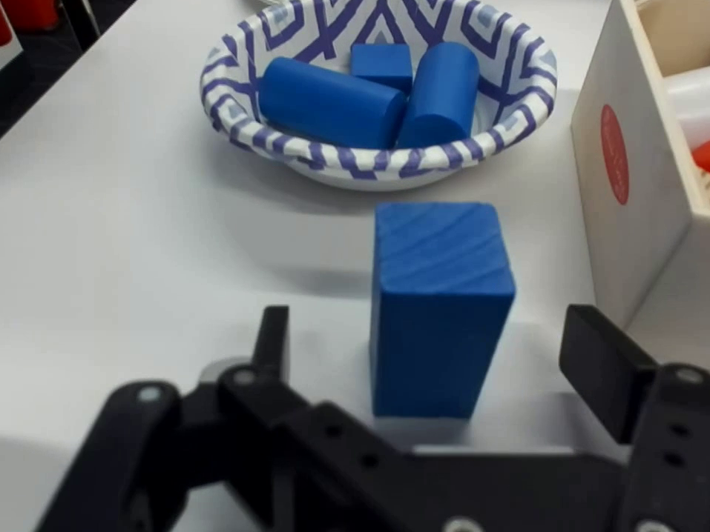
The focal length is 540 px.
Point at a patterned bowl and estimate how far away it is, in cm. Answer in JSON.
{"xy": [357, 158], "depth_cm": 19.0}
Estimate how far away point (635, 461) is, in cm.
8.4
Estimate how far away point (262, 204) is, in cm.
23.3
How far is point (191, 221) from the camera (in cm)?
22.8
